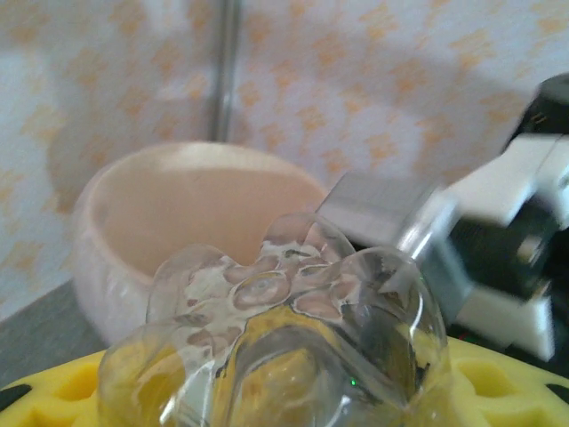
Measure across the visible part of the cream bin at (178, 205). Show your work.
Physical size ≈ 27.3 cm
Edges: (72, 276), (275, 157)
Size in pixels = √((275 - 72)² + (276 - 157)²) = 235 px
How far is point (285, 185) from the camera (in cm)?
47.7
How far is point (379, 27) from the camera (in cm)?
53.1
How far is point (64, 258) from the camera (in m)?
0.582
